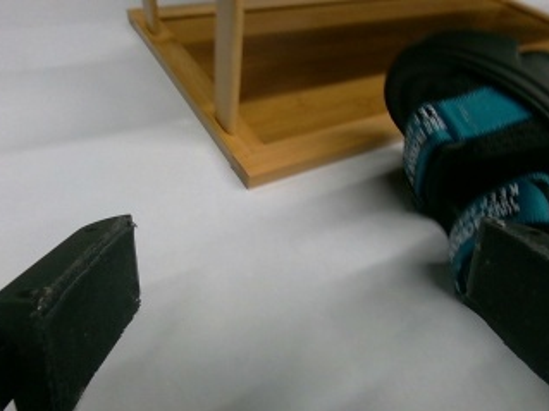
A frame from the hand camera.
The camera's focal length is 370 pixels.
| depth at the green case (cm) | No green case in this image. |
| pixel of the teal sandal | [510, 145] |
